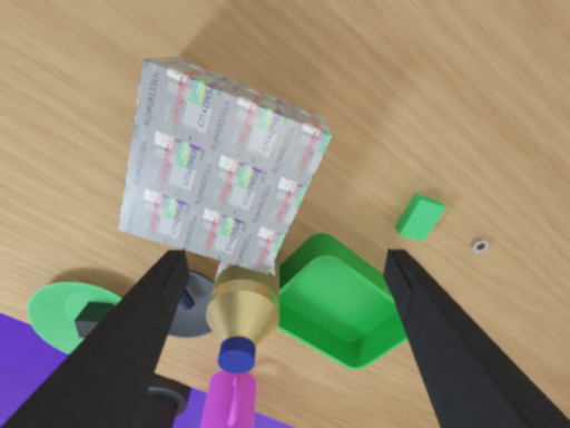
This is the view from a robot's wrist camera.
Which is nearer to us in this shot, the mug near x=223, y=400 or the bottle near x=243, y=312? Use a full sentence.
In the depth comparison of the mug near x=223, y=400 and the bottle near x=243, y=312, the closer one is the bottle.

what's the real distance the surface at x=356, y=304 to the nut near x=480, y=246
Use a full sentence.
The actual distance between the surface at x=356, y=304 and the nut near x=480, y=246 is close to 6.7 inches.

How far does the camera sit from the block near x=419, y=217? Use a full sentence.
The distance from the camera to the block near x=419, y=217 is 12.9 inches.

